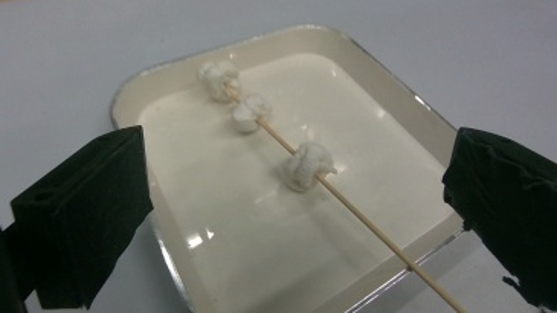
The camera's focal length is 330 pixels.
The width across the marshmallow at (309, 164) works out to 2.5 centimetres.
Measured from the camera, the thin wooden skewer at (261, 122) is 18.0 centimetres away.
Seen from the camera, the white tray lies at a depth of 14.0 centimetres.
